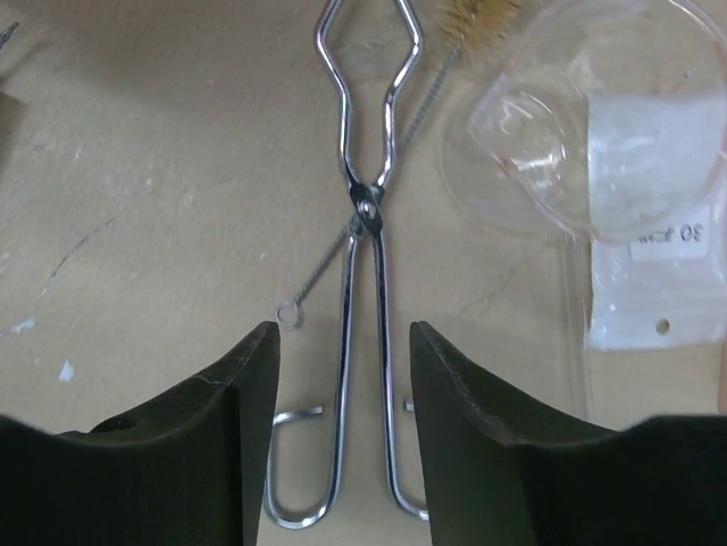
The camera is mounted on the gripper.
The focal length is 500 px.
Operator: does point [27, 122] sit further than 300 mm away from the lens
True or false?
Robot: False
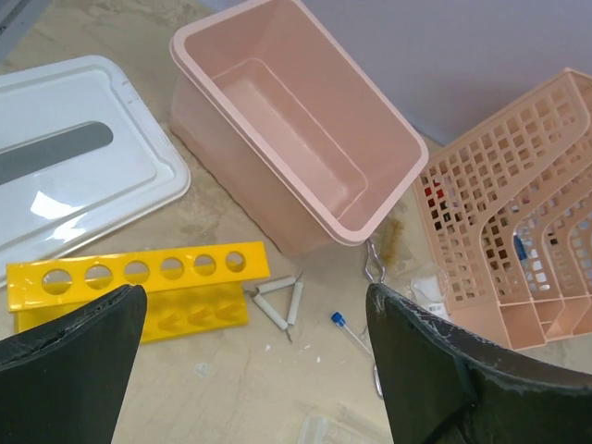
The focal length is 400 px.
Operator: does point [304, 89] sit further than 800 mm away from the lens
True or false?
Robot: False
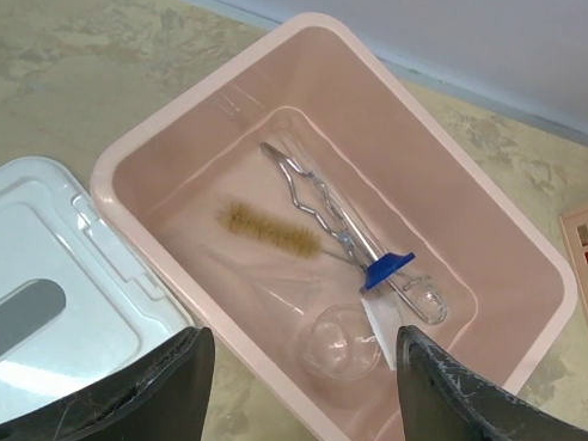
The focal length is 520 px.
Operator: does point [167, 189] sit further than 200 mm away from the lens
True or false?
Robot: True
